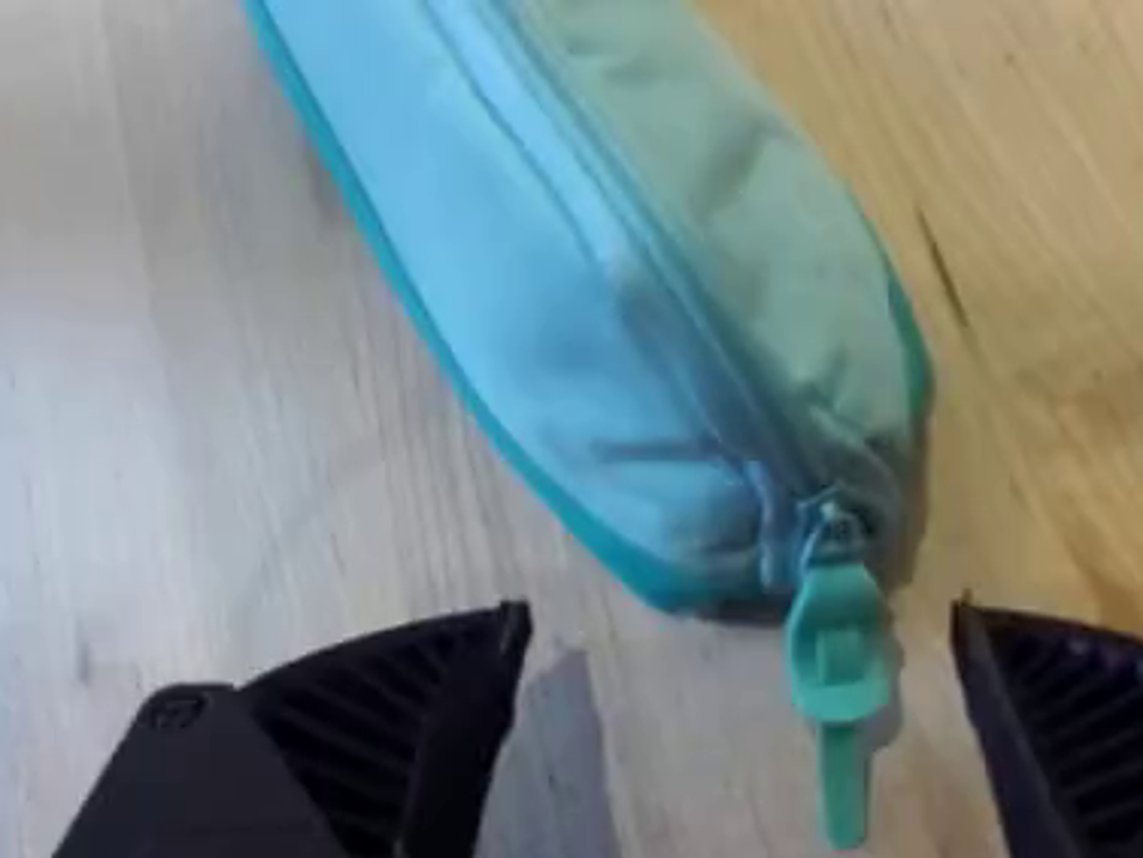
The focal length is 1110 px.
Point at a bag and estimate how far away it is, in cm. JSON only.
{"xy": [620, 237], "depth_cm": 15.3}
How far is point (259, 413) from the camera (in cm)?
26.0
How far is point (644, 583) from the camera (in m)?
0.219
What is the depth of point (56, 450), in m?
0.264
